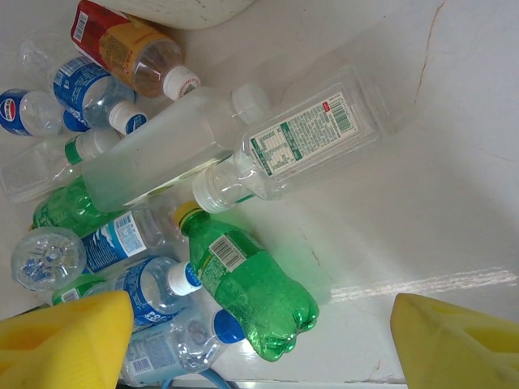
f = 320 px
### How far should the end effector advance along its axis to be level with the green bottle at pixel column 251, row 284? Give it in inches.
4.9 inches

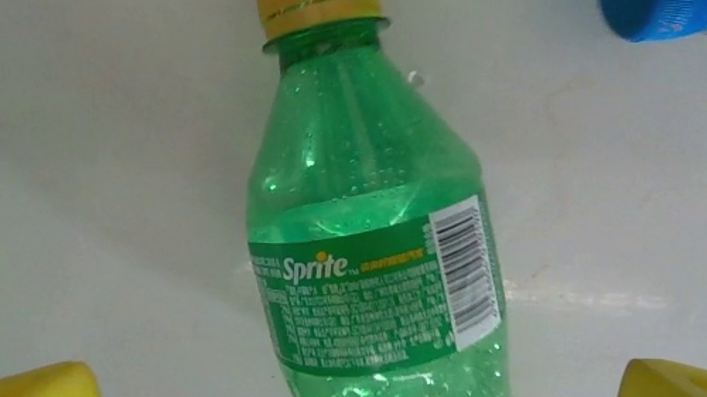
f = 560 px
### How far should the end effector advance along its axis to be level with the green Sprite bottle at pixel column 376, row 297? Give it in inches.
1.0 inches

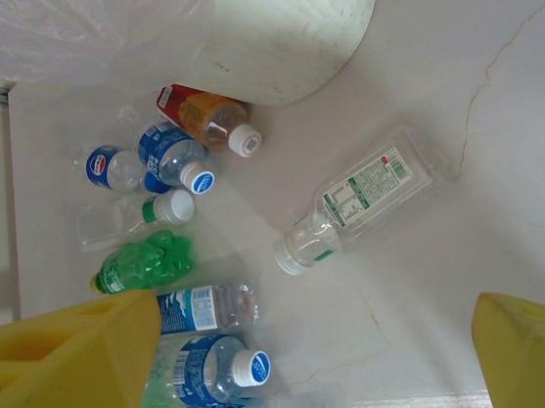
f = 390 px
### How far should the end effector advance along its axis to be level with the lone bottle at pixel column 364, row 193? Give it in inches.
7.1 inches

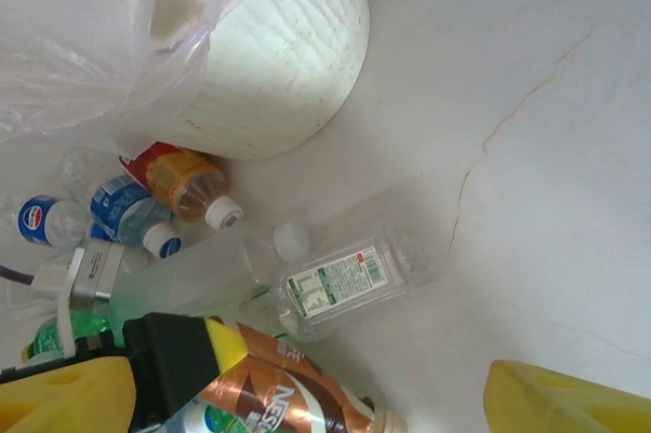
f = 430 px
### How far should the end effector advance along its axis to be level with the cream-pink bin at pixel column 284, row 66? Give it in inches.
8.7 inches

